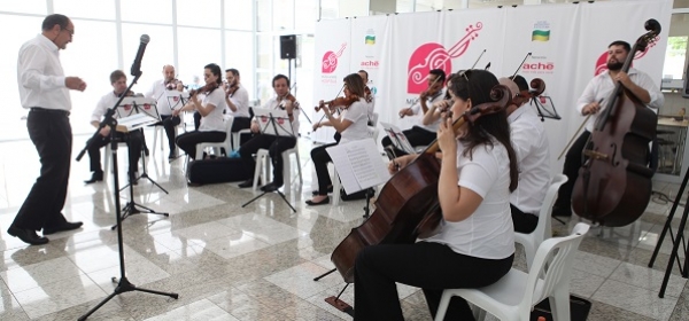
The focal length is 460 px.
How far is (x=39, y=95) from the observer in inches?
127

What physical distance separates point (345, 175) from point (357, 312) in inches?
40.0

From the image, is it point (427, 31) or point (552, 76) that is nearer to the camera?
point (552, 76)

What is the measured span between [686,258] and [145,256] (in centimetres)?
360

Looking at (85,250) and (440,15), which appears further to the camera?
(440,15)

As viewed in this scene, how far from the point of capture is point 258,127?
204 inches

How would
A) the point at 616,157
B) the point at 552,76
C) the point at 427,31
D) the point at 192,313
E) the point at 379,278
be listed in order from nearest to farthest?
the point at 379,278, the point at 192,313, the point at 616,157, the point at 552,76, the point at 427,31

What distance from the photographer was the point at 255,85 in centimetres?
1127

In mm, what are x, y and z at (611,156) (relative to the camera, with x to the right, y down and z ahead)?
(1792, -27, 3107)

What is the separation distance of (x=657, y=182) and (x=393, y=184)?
5499 millimetres

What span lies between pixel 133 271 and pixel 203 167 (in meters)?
2.26

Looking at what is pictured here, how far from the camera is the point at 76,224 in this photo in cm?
375

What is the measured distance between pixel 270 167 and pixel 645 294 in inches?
153

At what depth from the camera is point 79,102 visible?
9.75m

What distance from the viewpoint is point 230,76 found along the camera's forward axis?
6.25 m

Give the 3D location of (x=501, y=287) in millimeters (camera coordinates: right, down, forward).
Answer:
(613, 497, 1812)

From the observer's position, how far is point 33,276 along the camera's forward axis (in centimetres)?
286

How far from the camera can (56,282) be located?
279 centimetres

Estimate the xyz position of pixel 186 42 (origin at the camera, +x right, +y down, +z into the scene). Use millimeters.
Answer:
(-3477, -2592, 10195)

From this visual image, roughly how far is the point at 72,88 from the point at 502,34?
4837 mm

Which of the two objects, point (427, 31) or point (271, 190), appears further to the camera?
point (427, 31)

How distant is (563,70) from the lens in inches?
215

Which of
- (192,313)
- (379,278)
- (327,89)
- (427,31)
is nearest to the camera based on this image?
(379,278)
